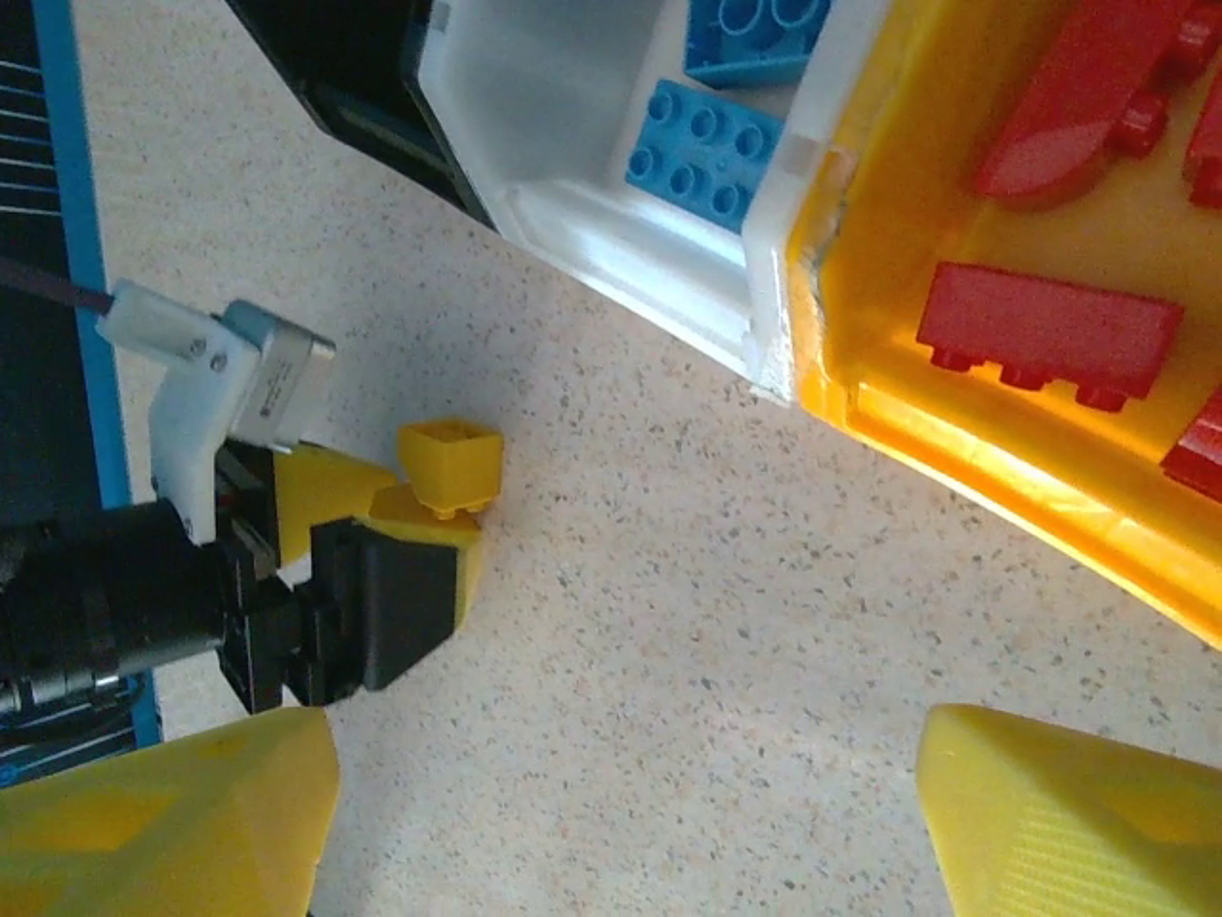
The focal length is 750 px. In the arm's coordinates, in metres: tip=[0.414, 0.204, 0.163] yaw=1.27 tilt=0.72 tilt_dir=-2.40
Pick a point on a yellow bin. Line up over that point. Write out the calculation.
Yellow bin: pixel (955, 447)
Where the gripper would land: (946, 533)
Gap right in the image ≈ 0.012 m
Gap up in the image ≈ 0.029 m
Image right, in the arm's axes = (cos(yaw), sin(yaw)) = (cos(1.27), sin(1.27)) = (0.296, 0.955)
Image up, in the arm's axes = (-sin(yaw), cos(yaw)) = (-0.955, 0.296)
Move = gap right · image right + gap up · image up = 0.012 · (0.296, 0.955) + 0.029 · (-0.955, 0.296) = (-0.024, 0.020) m
Goal = tip + move = (0.414, 0.204) + (-0.024, 0.020) = (0.390, 0.224) m
Distance to move = √((-0.024)² + 0.020²) = 0.031 m
Lined up to begin with (within 0.02 m)? 0.031 ≥ 0.02, so no
